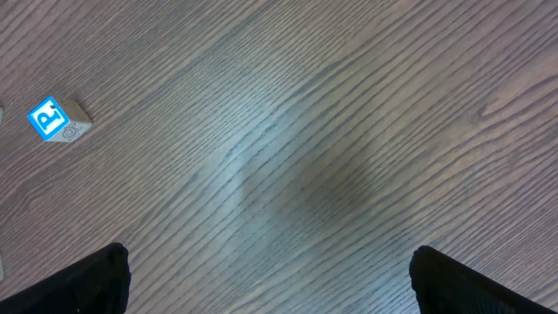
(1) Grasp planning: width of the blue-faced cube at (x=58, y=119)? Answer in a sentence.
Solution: It measures about 40 mm.
